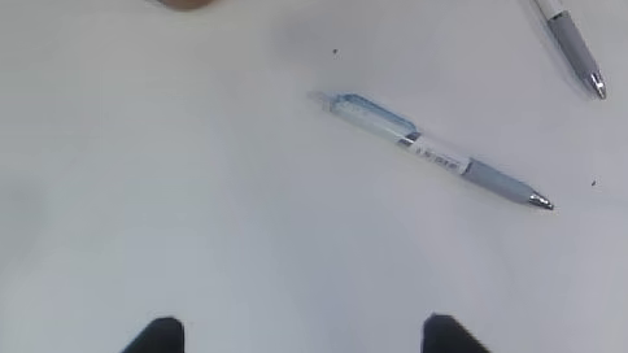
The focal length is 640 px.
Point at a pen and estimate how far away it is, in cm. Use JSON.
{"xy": [358, 110], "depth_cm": 35.5}
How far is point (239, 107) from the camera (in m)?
0.36
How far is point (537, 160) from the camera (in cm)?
36.9
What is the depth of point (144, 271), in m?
0.34
